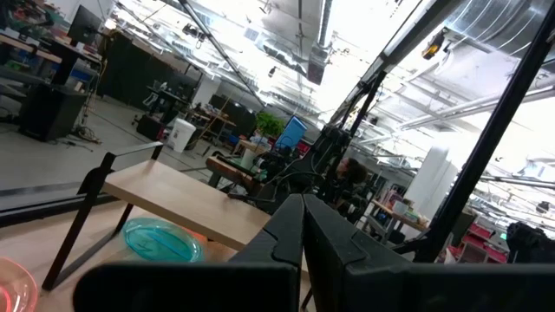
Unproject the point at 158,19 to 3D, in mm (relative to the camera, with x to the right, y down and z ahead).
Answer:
(-2161, -2476, 4966)

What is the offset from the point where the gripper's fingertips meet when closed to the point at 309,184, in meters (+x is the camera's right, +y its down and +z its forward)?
(0.063, 0.045, 0.586)

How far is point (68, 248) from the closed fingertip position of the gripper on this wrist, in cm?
39.2

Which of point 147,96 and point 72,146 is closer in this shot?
point 72,146

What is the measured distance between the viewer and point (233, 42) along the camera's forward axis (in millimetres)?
5077

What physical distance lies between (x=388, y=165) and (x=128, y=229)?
4819 mm

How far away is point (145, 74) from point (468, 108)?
5.210m

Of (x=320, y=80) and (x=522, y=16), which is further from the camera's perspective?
(x=320, y=80)

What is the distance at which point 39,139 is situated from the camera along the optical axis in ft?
9.681

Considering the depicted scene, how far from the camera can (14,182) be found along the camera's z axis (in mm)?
2000

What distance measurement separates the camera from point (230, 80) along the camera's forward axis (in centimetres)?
519.0

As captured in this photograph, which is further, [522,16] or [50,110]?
[50,110]

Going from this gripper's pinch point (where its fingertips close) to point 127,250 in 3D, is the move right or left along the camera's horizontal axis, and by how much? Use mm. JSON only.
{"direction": "left", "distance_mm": 279}

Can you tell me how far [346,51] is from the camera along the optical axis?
12.445 ft

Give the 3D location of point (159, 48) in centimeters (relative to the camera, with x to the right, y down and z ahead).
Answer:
(-219.3, -202.3, 512.3)

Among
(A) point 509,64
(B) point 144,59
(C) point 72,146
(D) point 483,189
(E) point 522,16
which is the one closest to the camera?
(E) point 522,16

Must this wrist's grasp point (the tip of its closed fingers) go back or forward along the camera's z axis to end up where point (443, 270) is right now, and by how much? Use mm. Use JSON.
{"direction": "back", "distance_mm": 75}

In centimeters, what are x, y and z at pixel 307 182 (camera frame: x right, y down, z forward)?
(6.9, 6.0, 69.0)

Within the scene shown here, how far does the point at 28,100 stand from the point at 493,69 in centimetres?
485.2

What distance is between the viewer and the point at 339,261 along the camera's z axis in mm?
61

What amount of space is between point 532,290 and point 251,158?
81.46 inches

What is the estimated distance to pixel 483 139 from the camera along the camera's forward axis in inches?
28.27

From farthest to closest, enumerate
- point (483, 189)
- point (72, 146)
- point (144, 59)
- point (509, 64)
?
point (144, 59), point (483, 189), point (72, 146), point (509, 64)

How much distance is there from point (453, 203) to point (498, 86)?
3.159m

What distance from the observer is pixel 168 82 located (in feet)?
17.096

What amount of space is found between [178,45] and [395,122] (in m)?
4.104

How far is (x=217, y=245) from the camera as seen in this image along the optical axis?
0.687m
